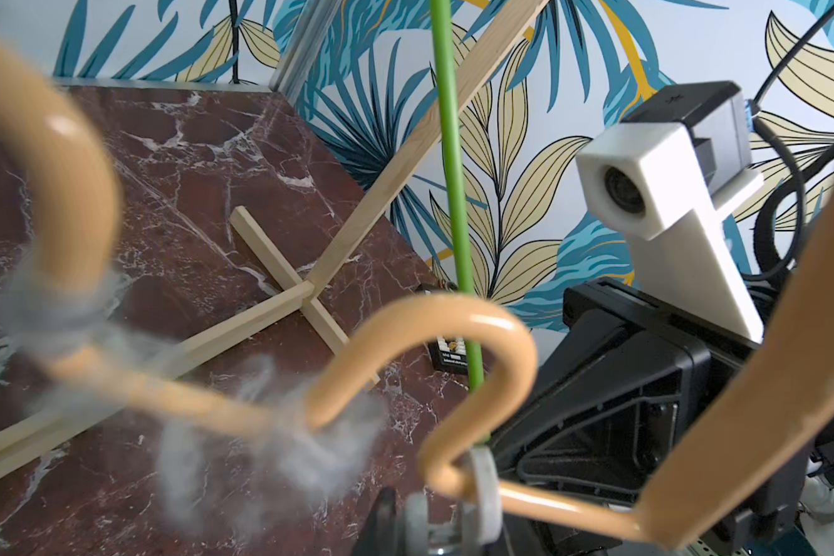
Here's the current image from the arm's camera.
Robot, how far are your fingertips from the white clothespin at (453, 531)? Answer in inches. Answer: 0.5in.
